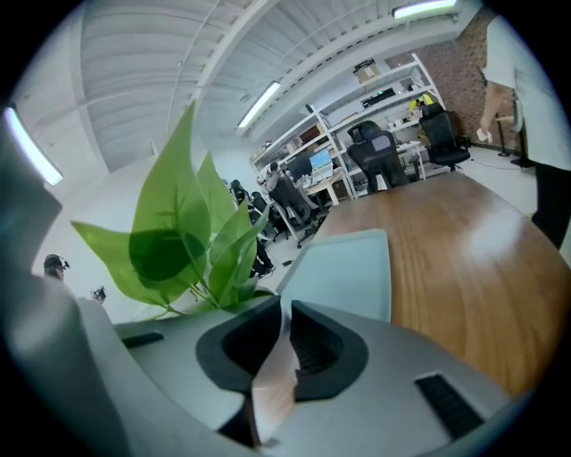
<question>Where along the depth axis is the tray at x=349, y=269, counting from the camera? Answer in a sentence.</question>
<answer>The distance from the camera to the tray at x=349, y=269 is 0.27 meters.</answer>
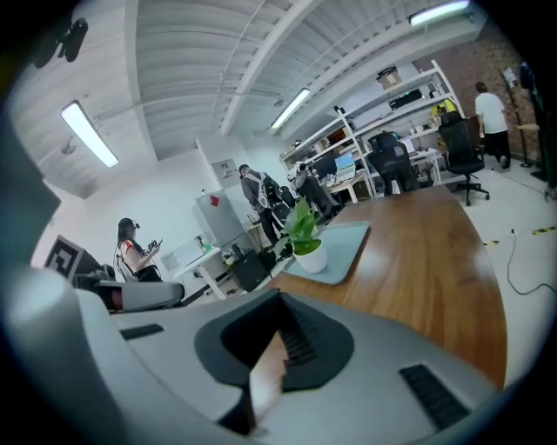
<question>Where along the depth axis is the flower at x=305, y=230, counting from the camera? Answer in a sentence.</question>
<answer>The distance from the camera to the flower at x=305, y=230 is 0.38 meters.</answer>
